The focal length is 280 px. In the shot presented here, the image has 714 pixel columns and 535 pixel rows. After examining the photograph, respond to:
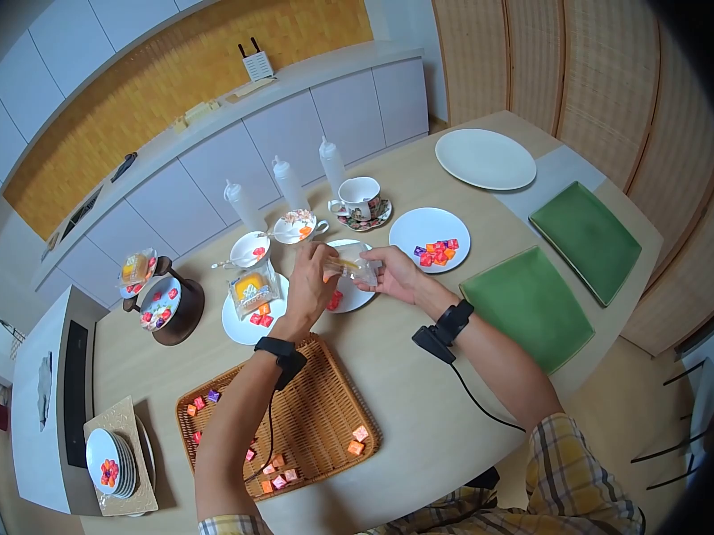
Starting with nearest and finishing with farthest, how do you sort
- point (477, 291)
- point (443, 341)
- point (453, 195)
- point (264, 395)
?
point (264, 395)
point (443, 341)
point (477, 291)
point (453, 195)

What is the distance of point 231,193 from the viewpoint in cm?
57.8

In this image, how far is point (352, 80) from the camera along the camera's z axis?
1.50m

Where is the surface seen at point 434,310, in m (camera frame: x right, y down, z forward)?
(0.110, 0.061, 0.377)

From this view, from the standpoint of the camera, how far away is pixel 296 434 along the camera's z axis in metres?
0.40

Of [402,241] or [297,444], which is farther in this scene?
[402,241]

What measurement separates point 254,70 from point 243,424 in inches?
82.95

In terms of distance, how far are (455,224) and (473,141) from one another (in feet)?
1.17

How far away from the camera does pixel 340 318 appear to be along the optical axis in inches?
20.60

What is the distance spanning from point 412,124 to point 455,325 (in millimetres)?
1930

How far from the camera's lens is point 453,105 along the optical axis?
1.70 meters

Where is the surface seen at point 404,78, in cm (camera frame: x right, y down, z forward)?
(38.0, -133.4, 160.0)

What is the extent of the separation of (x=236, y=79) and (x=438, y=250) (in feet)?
6.88

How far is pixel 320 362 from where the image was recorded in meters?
0.47

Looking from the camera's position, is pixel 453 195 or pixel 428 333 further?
pixel 453 195

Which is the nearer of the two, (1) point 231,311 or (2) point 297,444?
(2) point 297,444

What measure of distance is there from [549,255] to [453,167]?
342 millimetres

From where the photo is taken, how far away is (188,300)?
59.8 cm

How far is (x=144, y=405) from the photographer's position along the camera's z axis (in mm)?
512

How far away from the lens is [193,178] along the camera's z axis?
1.44m

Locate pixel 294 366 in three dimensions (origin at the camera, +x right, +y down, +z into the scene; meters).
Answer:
(-0.096, 0.157, 0.406)

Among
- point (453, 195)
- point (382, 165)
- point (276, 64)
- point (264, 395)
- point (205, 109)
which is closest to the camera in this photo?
point (264, 395)

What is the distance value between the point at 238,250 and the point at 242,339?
0.718 ft
